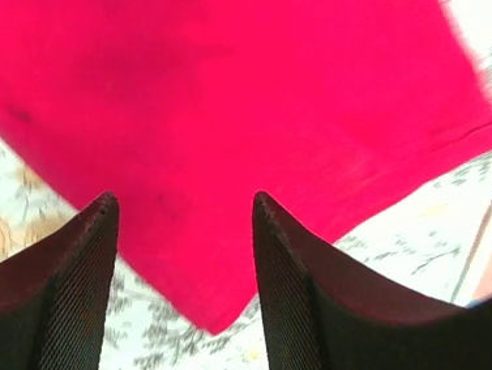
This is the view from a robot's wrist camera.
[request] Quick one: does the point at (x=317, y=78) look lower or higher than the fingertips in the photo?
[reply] higher
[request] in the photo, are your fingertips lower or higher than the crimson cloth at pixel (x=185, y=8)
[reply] lower
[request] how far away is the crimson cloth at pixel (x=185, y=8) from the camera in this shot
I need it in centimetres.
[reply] 22.5
